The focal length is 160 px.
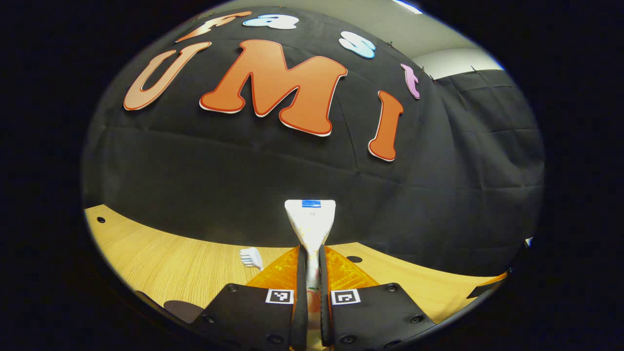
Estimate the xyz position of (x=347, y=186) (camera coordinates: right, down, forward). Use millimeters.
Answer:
(118, 27, 522)

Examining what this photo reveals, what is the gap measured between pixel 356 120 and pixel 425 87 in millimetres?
767

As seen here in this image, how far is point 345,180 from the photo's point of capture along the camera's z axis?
51.4 cm

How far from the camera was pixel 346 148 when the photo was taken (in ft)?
1.610

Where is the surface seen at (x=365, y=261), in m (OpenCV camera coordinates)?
(0.184, 0.323, 0.450)

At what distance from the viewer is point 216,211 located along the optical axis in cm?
35.1

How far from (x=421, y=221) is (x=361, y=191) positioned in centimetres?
37.6

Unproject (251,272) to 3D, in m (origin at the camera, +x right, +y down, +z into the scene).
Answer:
(-0.155, 0.271, 0.310)

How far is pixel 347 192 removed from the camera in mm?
527

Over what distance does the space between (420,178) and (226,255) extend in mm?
862

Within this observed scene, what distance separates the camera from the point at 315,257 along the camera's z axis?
0.357 ft

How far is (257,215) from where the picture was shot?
0.409 metres

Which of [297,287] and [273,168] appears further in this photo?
[273,168]

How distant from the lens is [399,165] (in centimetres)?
62.4

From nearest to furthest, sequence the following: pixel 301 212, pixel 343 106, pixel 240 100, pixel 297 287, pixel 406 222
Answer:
pixel 297 287
pixel 301 212
pixel 240 100
pixel 343 106
pixel 406 222

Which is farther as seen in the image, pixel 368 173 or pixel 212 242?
pixel 368 173

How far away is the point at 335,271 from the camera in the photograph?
8.7cm

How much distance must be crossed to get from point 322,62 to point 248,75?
0.854 feet

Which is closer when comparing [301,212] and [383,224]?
[301,212]

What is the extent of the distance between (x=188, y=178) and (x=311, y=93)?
0.429 m

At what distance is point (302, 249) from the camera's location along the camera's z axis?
118mm

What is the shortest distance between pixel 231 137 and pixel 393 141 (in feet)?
1.935

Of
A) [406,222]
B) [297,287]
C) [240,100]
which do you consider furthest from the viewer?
[406,222]
